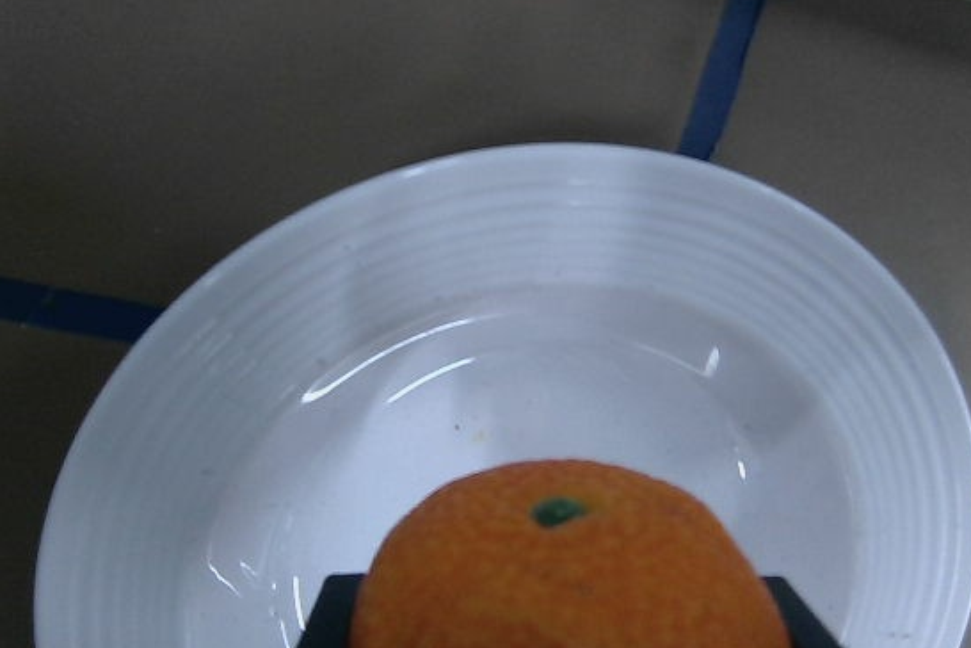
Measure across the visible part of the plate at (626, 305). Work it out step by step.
Actual span ~ 20.1 cm
Edges: (66, 460), (963, 395)
Span in pixels = sqrt((963 - 66)**2 + (460 - 395)**2) = 899 px
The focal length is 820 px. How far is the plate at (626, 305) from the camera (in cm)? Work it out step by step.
Depth = focal length * actual span / span in pixels = 820 * 20.1 / 899 = 18.3 cm
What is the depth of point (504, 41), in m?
0.189
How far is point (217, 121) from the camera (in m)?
0.185
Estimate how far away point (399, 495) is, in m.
0.206
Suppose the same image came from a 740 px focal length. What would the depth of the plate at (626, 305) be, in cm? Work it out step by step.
Depth = focal length * actual span / span in pixels = 740 * 20.1 / 899 = 16.5 cm
